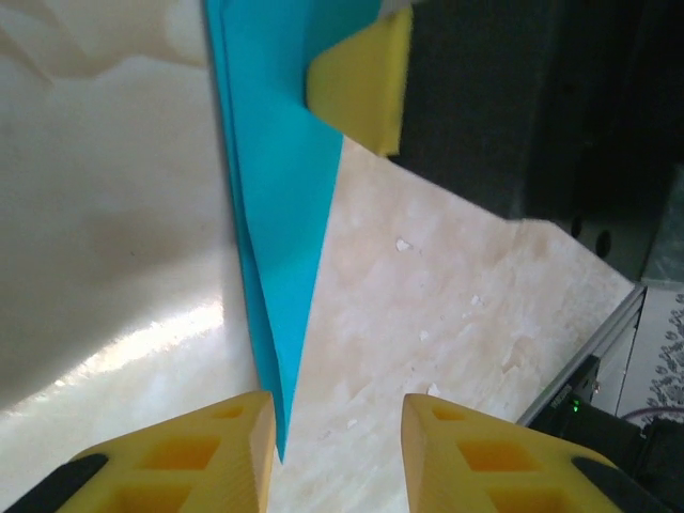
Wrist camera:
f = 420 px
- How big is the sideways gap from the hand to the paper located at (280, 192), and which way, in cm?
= left: 1.8
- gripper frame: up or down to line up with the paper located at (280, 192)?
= up
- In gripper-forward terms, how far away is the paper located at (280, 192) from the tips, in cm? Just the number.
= 5.4
